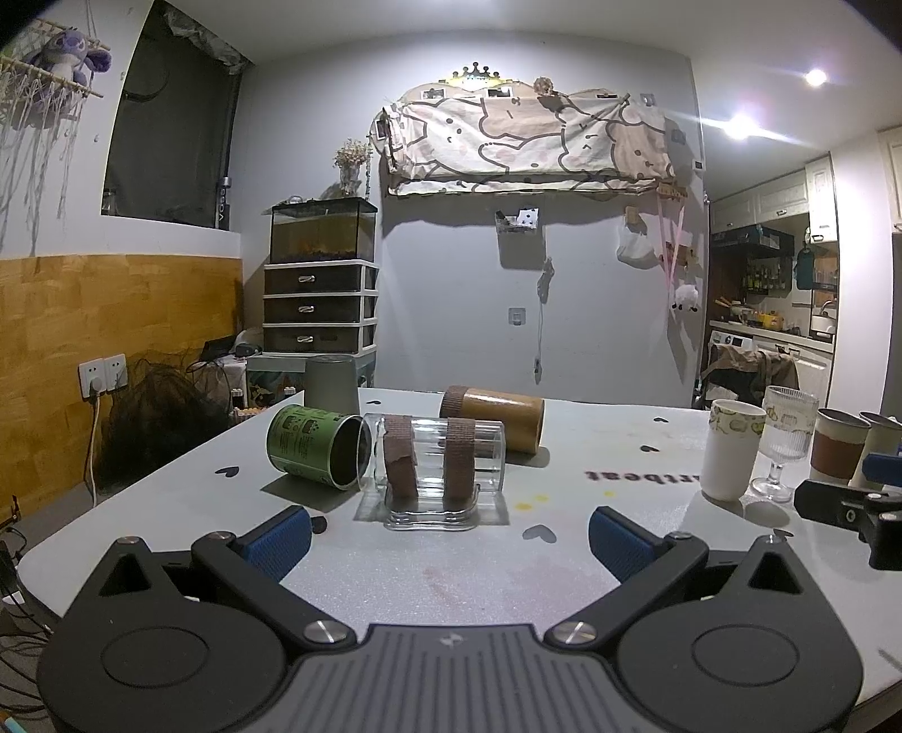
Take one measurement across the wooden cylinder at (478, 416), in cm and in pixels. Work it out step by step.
True span ≈ 12.3 cm
Edge pixels: (440, 410), (541, 427)
Span in pixels = √((541 - 440)² + (427 - 410)²) = 102 px
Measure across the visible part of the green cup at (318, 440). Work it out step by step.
True span ≈ 6.8 cm
Edge pixels: (307, 478), (328, 411)
Span in pixels = √((328 - 307)² + (478 - 411)²) = 70 px
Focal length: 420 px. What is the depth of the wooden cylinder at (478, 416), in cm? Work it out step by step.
Distance = focal length · true span / span in pixels = 420 · 12.3 / 102 = 50.6 cm
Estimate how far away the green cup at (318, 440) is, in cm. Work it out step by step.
Distance = focal length · true span / span in pixels = 420 · 6.8 / 70 = 40.8 cm
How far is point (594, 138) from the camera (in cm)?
111.0
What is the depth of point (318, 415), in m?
0.396
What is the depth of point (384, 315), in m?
1.395
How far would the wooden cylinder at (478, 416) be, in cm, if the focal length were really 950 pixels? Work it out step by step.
Distance = focal length · true span / span in pixels = 950 · 12.3 / 102 = 114.6 cm
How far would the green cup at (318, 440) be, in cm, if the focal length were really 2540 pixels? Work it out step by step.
Distance = focal length · true span / span in pixels = 2540 · 6.8 / 70 = 246.7 cm
